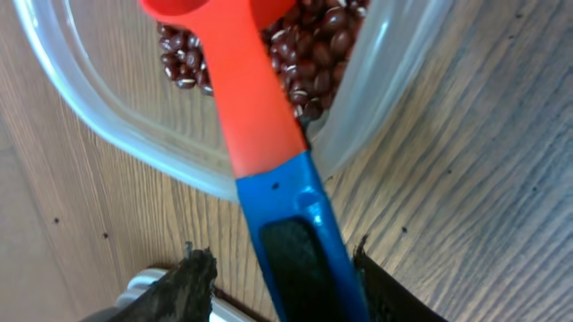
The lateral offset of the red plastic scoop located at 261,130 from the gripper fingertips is 5 mm left.
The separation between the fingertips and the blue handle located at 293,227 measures 39 mm.
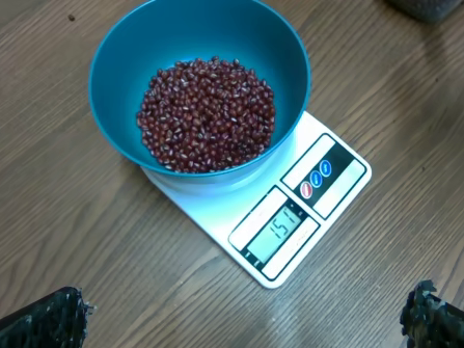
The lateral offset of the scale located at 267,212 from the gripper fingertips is 13 mm right.
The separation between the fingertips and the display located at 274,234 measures 205 mm.
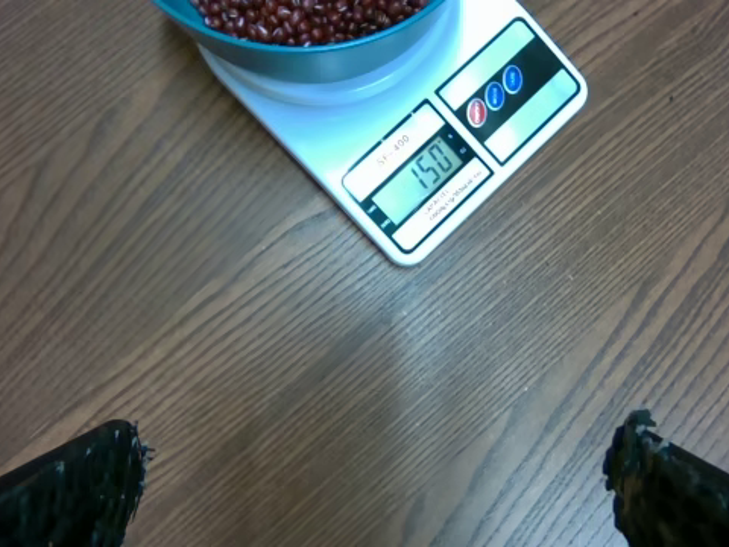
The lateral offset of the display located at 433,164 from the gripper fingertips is 25 mm right.
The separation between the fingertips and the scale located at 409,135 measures 204 mm.
